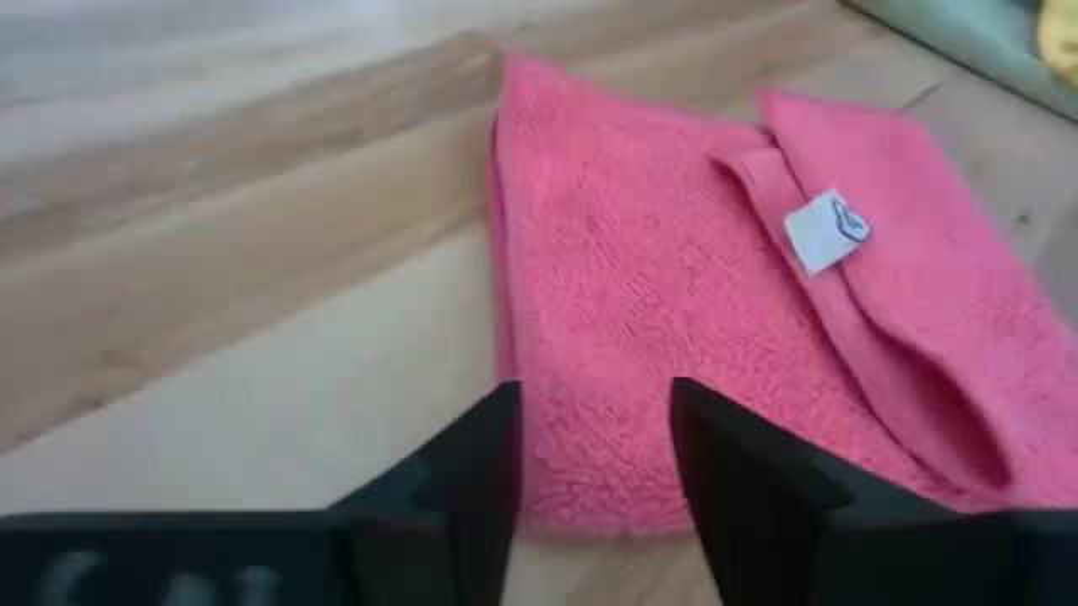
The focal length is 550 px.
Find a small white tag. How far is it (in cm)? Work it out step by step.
Pixel: (827, 231)
Edges: (808, 202), (843, 258)
Apparent span = sqrt((843 - 808)^2 + (258 - 202)^2) = 66 px
Real span ≈ 2.2 cm
Depth = focal length * real span / apparent span = 550 * 2.2 / 66 = 18.3 cm
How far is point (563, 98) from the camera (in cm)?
19.3
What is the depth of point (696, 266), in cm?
17.1
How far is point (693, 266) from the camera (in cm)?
17.0
